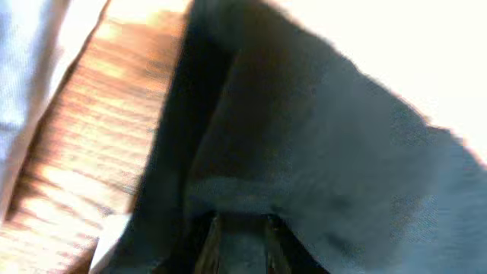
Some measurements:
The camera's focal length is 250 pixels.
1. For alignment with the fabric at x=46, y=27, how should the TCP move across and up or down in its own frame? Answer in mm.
left by 60 / up by 70
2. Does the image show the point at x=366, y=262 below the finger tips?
yes
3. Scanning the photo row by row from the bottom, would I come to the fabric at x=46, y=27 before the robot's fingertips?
no
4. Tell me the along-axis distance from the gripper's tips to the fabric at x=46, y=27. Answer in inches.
0.5
